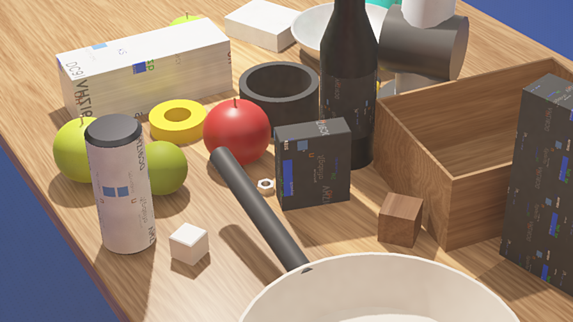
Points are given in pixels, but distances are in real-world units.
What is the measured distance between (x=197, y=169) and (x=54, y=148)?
154 millimetres

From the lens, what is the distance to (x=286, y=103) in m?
1.05

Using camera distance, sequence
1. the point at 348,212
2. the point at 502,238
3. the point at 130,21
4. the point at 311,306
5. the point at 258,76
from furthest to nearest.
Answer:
1. the point at 130,21
2. the point at 258,76
3. the point at 348,212
4. the point at 502,238
5. the point at 311,306

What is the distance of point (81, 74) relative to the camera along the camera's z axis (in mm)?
1061

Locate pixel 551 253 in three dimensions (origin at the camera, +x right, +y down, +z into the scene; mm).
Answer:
(239, 84, 849)

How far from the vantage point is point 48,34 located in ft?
4.25

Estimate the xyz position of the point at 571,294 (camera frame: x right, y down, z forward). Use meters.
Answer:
(0.258, 0.121, 0.851)

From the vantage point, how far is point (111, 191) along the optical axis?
2.834 ft

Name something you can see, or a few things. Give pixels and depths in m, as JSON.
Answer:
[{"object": "box", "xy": [313, 163], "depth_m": 0.937}, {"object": "cube", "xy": [188, 244], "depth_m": 0.884}]

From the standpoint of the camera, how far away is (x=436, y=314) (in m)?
0.83

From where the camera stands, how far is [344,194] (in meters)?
0.97

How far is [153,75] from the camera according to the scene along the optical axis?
1.10 metres

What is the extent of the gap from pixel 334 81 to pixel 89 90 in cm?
29.3

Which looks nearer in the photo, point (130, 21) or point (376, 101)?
point (376, 101)

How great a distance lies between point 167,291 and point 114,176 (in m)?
0.12

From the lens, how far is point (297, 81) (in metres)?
1.12

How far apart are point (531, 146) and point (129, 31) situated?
0.67 metres

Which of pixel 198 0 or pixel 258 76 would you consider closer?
pixel 258 76
